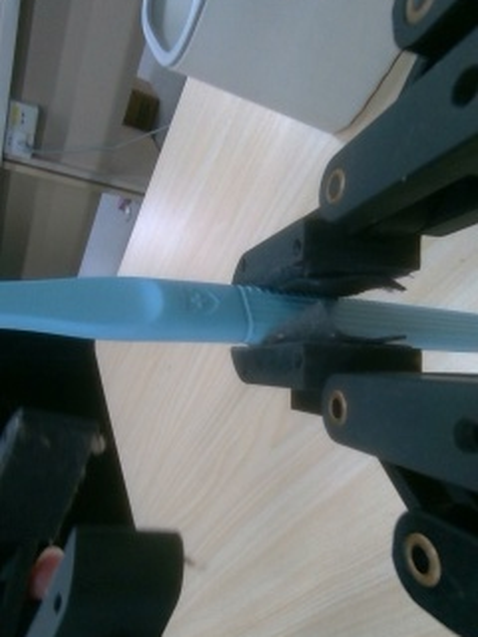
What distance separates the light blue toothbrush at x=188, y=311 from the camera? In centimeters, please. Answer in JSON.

{"result_cm": 8.0}

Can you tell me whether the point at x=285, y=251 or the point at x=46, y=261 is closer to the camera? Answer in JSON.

{"result": "point at x=285, y=251"}

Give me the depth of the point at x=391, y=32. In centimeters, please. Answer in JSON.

{"result_cm": 22.5}

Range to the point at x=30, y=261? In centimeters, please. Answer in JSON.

{"result_cm": 177.1}

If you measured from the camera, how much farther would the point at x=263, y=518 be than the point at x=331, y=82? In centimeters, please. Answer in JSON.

{"result_cm": 6.3}

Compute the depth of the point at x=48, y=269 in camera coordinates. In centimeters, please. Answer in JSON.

{"result_cm": 182.9}

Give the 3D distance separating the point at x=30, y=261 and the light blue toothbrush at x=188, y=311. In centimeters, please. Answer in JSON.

{"result_cm": 189.8}

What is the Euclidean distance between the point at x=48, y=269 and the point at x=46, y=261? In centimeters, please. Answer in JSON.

{"result_cm": 4.3}

